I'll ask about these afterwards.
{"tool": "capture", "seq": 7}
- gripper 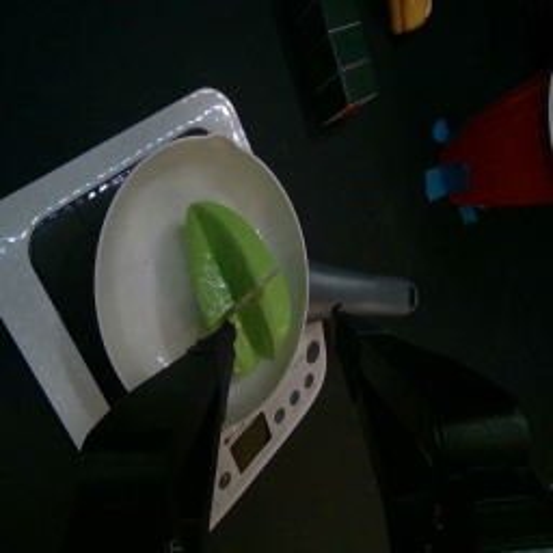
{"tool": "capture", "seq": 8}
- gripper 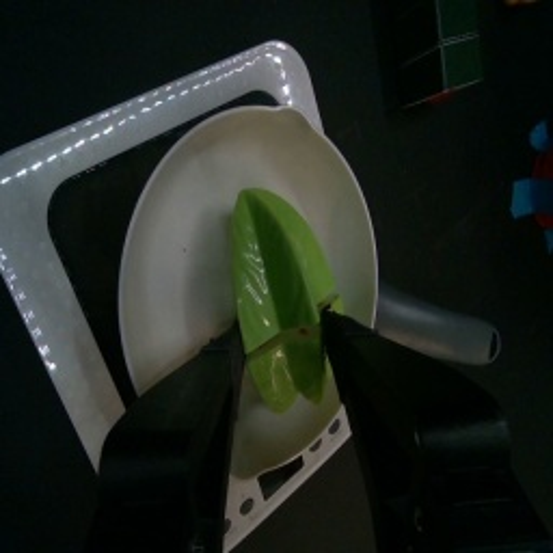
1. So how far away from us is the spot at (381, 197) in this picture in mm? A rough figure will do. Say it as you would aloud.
two hundred thirty-nine millimetres
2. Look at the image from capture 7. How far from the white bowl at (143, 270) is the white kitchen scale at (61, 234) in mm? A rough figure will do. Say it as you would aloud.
forty-four millimetres
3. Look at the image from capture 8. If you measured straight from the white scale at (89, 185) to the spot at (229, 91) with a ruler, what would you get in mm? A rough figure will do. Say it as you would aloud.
seventy-four millimetres
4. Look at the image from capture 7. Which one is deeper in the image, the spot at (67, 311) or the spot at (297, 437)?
the spot at (297, 437)
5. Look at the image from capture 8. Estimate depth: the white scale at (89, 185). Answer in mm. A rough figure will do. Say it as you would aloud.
one hundred fifty-one millimetres
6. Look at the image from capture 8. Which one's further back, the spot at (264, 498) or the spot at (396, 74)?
the spot at (396, 74)
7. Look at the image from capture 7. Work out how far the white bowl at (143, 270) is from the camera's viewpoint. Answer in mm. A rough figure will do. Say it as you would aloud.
one hundred ninety-one millimetres
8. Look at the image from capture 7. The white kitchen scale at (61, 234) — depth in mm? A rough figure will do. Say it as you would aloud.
one hundred eighty millimetres
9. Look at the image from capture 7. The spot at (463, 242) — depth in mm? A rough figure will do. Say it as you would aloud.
three hundred sixty-nine millimetres
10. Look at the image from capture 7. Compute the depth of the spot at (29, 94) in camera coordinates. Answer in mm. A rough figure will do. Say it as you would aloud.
one hundred ninety-six millimetres
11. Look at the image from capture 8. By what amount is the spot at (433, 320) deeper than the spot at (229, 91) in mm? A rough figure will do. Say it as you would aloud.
twenty-six millimetres
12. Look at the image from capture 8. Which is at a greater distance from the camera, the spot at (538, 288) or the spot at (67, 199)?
the spot at (538, 288)
